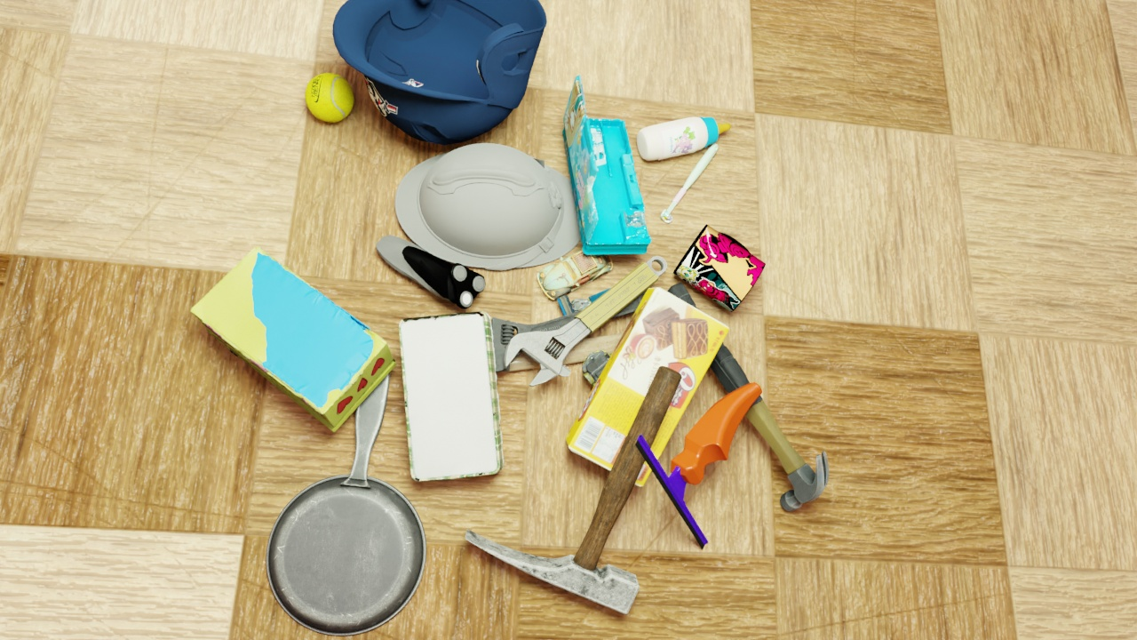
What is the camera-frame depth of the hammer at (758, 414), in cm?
108.0
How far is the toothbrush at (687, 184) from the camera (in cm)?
120.7
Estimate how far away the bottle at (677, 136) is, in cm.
120.9
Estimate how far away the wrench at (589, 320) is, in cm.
108.1
